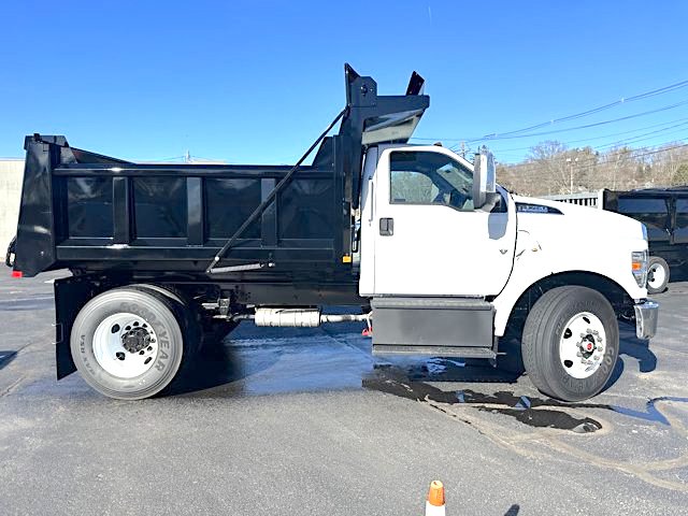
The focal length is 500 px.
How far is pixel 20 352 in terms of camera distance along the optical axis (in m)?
6.97

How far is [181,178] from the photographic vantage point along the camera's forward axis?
16.3ft

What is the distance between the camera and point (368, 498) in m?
3.23

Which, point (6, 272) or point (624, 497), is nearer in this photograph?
point (624, 497)

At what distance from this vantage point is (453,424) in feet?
14.6

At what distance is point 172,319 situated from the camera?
4.98 meters

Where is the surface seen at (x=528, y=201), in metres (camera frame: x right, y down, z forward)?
(1.96, -0.60, 5.34)

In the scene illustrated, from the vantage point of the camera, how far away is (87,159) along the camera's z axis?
5.46m

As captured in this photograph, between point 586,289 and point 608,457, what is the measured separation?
5.62ft

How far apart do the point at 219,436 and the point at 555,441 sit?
2756mm

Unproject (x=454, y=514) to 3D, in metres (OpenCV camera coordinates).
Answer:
(0.67, 1.55, 3.04)

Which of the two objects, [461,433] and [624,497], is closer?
[624,497]

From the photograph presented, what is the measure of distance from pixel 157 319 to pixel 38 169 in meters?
1.84

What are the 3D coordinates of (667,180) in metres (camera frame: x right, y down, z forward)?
(41.44, -10.00, 64.38)

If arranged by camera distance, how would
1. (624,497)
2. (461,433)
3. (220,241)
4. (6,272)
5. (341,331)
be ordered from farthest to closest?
(6,272) > (341,331) > (220,241) > (461,433) > (624,497)

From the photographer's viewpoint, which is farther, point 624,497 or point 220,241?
point 220,241

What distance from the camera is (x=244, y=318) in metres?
5.71

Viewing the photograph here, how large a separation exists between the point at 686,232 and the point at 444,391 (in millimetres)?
11165

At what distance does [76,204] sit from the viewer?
196 inches

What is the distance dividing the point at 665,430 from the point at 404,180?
127 inches

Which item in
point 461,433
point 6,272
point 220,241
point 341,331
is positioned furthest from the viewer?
point 6,272

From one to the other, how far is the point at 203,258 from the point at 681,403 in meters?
4.95

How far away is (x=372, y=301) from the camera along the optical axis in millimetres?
5066
